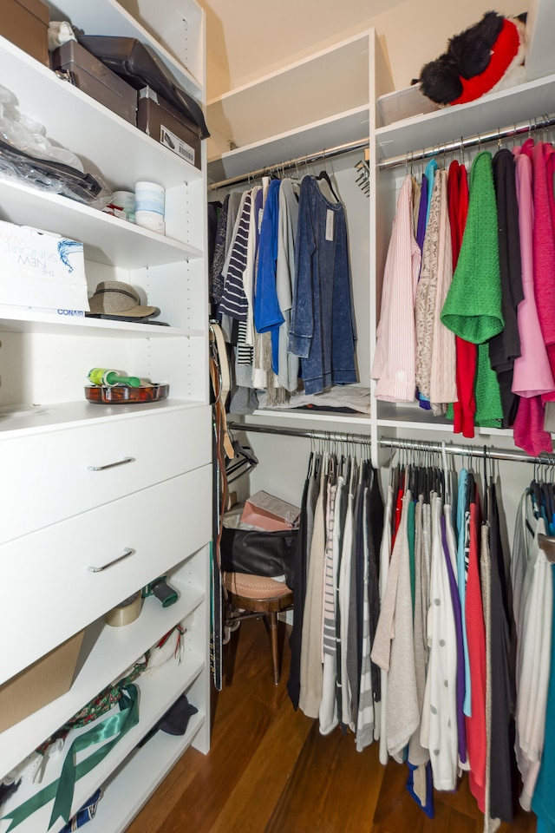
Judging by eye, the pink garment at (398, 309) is 1182 mm from the camera.
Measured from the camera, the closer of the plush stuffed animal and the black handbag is the plush stuffed animal.
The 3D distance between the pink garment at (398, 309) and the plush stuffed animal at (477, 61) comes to 601 mm.
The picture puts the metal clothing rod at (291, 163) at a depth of 1463 mm.
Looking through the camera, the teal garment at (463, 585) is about 1204 mm away.
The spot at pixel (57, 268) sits 958 mm from the camera.
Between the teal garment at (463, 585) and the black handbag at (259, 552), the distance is 672 mm.
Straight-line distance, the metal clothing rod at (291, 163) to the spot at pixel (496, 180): 665 mm.
